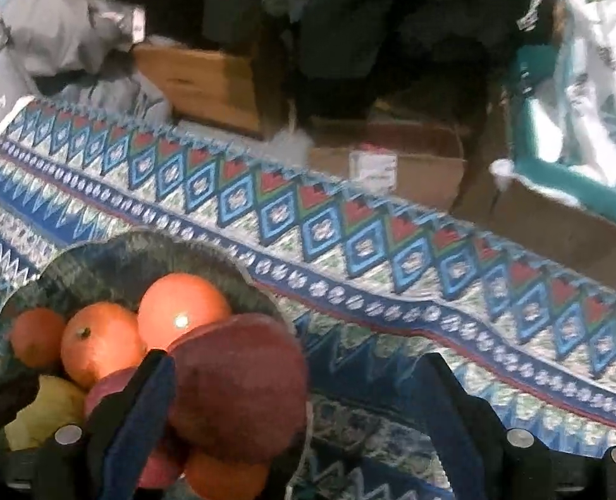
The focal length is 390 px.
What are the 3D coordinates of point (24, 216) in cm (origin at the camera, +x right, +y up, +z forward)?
(-29.2, 3.7, 32.5)

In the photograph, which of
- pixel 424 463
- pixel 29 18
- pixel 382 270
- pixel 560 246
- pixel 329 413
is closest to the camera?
pixel 424 463

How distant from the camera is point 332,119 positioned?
2.290 ft

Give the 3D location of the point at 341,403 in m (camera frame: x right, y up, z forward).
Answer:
(0.020, -0.092, 0.221)

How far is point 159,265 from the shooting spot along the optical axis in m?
0.263

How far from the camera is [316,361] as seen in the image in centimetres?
24.3

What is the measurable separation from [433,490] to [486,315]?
0.113m

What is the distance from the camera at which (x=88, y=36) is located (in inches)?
22.57

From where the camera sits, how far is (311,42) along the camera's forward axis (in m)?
0.436

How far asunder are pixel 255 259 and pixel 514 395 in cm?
20.7

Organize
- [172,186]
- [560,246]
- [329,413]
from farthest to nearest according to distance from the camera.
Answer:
[560,246]
[172,186]
[329,413]

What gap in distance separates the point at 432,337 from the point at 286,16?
0.459m

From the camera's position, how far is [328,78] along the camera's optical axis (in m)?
0.472

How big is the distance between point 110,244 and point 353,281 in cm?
17.7

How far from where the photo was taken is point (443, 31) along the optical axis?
448mm

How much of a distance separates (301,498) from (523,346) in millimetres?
173

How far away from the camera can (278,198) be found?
30.1 cm

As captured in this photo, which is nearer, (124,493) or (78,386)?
(124,493)

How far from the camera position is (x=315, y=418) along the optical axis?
0.220 meters

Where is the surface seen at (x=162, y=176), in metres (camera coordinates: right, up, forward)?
(-0.129, 0.066, 0.326)

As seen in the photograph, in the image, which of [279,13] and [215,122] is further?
[215,122]

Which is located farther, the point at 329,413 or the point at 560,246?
the point at 560,246

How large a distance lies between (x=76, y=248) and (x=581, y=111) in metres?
0.543
